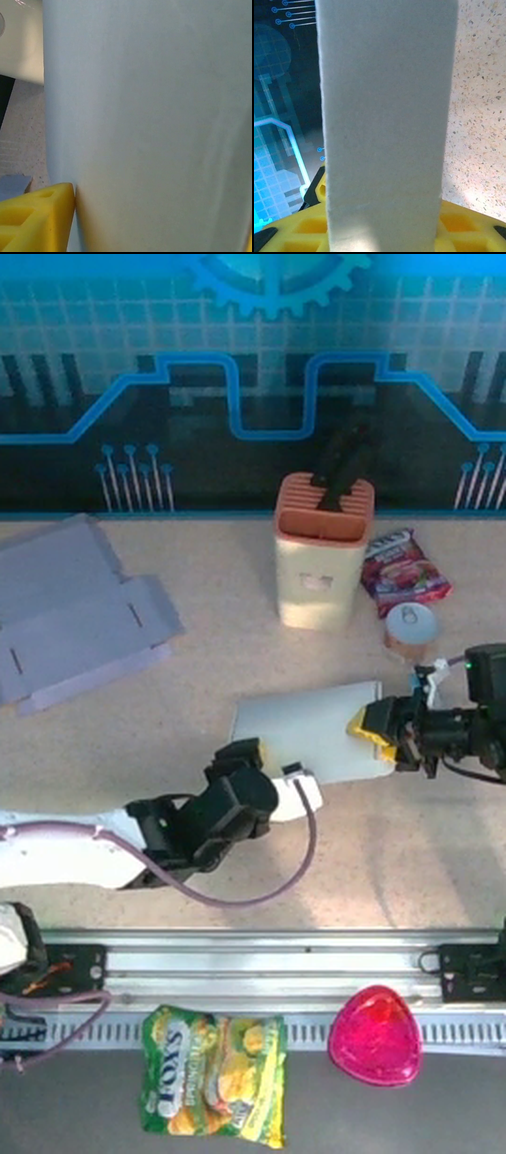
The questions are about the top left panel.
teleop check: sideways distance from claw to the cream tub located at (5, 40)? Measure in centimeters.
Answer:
16.0 centimeters to the left.
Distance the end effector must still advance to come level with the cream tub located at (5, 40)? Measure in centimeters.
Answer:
22.6 centimeters.
